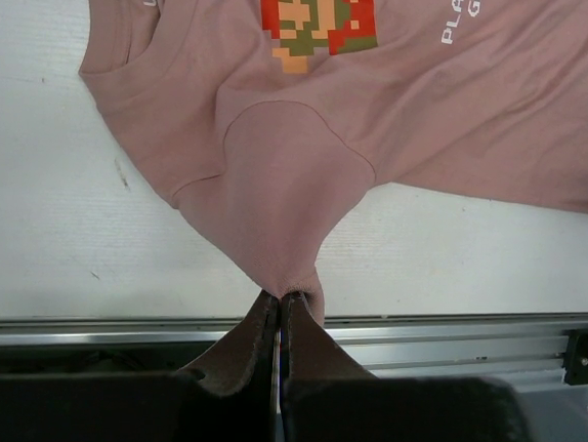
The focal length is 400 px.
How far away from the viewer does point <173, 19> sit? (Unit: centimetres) 29.6 centimetres
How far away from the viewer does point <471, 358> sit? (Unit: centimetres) 43.8 centimetres
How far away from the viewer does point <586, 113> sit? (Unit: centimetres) 41.3 centimetres
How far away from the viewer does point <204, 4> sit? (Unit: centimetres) 30.1 centimetres
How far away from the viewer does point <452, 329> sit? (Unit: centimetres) 42.4 centimetres
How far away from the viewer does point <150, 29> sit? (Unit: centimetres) 30.2 centimetres
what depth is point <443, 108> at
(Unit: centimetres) 36.1 centimetres
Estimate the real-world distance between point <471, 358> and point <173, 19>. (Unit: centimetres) 44.1 centimetres
